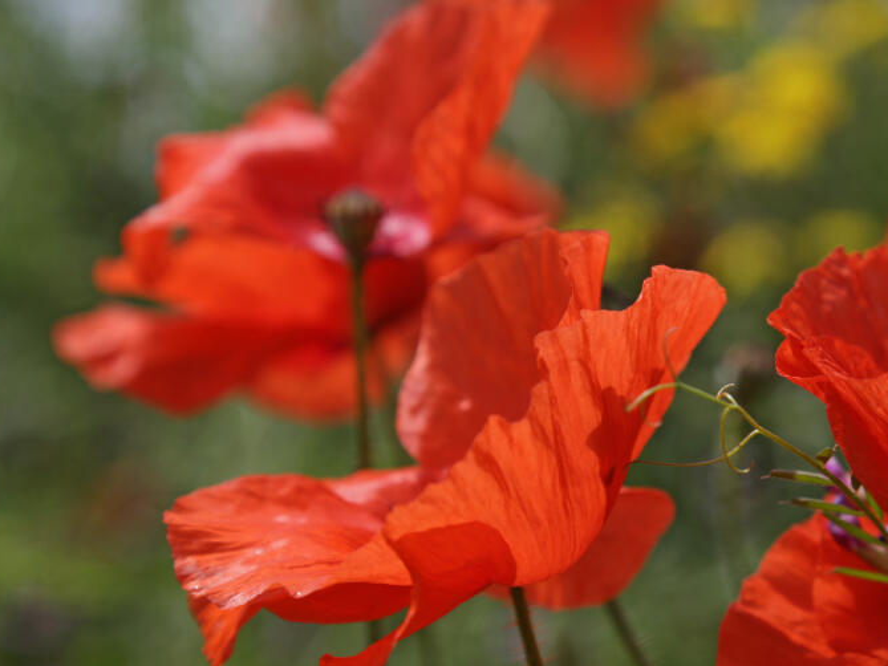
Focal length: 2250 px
Looking at this photo, what's the depth of the red poppy flower near (479, 479)? About 27.9 centimetres.
Is the green stem near (376, 626) further back in the scene than the surface at (801, 350)? yep
For this image, is the camera closer to the surface at (190, 159) or not, when compared with the surface at (207, 549)? nope
Please report the distance between the lens and the surface at (474, 563). Approximately 28.8 centimetres.
how far is the surface at (190, 159) from the green stem near (376, 626) in real life Around 11.3 centimetres.
